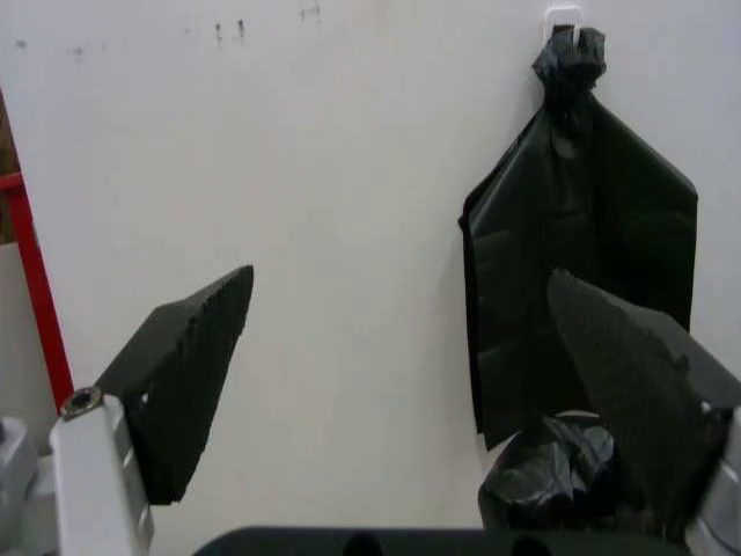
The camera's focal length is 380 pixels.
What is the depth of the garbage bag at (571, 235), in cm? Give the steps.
True size ≈ 29.6 cm
Opposite edges: (464, 243), (694, 228)
Size in pixels = √((694 - 464)² + (243 - 228)²) = 230 px
Depth = focal length × true size / size in pixels = 380 × 29.6 / 230 = 48.9 cm
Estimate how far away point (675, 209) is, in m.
0.491
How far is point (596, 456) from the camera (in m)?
0.430
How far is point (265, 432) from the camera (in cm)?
59.9
